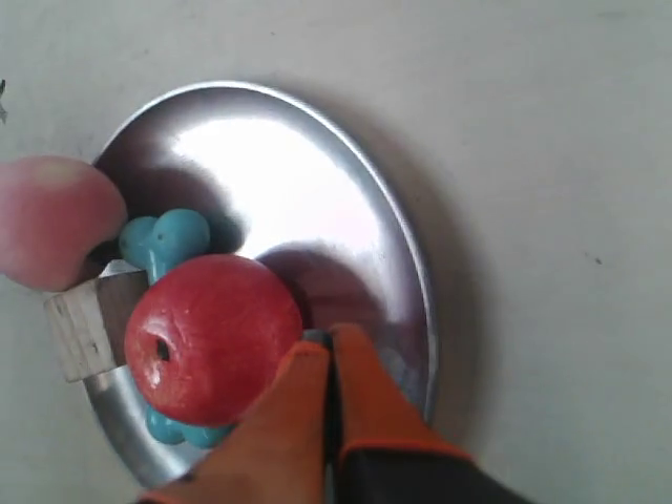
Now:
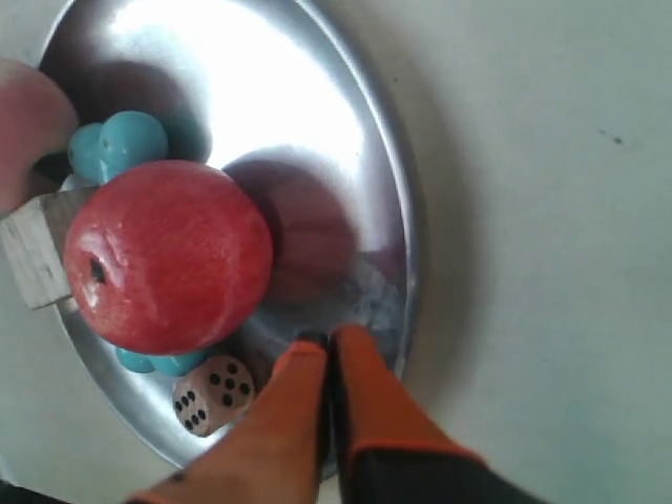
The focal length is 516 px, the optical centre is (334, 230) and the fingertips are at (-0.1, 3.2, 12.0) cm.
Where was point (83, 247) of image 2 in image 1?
[149, 329]
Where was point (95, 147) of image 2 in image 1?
[147, 238]
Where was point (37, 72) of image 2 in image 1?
[97, 172]
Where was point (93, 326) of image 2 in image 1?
[150, 398]
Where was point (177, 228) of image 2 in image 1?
[235, 315]
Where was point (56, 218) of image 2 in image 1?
[106, 299]
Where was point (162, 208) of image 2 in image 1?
[222, 297]
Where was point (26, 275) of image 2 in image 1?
[70, 350]
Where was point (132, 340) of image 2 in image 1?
[187, 412]
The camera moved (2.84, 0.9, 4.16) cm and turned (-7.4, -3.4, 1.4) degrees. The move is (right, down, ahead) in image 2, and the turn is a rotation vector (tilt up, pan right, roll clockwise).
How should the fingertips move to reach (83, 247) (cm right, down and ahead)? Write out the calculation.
Same point in image 1: (149, 329)
Lens distortion: small
Without the rotation = (149, 329) rotated by (7.4, 3.4, -1.4) degrees = (187, 264)
Parallax in x = 187 − 83 = 104 px
Pixels from centre = 187 − 334 = -147 px
Depth = (focal length × move right − pixels from centre × move ahead) / parallax = (516 × 2.84 − (-147) × 4.16) / 104 = (1465.44 − (-611.52)) / 104 = 2076.96 / 104 = 20.0 cm
Right of the camera = (x − centre x) × depth / focal length = (83 − 334) × 20.0 / 516 = -9.7 cm
Down from the camera = (y − centre y) × depth / focal length = (247 − 230) × 20.0 / 516 = 0.7 cm
Offset = (right, down, depth) − fingertips = (-9.7, 0.7, 20.0) − (-0.1, 3.2, 12.0) = (-9.6, -2.5, 8.0) cm
Would closing now pinch that exact spot? no
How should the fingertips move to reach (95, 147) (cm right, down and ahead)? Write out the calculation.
Same point in image 1: (147, 238)
Lens distortion: small
Without the rotation = (147, 238) rotated by (7.4, 3.4, -1.4) degrees = (179, 176)
Parallax in x = 179 − 95 = 84 px
Pixels from centre = 179 − 334 = -155 px
Depth = (focal length × move right − pixels from centre × move ahead) / parallax = (516 × 2.84 − (-155) × 4.16) / 84 = (1465.44 − (-644.8)) / 84 = 2110.24 / 84 = 25.1 cm
Right of the camera = (x − centre x) × depth / focal length = (95 − 334) × 25.1 / 516 = -11.6 cm
Down from the camera = (y − centre y) × depth / focal length = (147 − 230) × 25.1 / 516 = -4.0 cm
Offset = (right, down, depth) − fingertips = (-11.6, -4.0, 25.1) − (-0.1, 3.2, 12.0) = (-11.5, -7.2, 13.1) cm
Would closing now pinch that exact spot? no
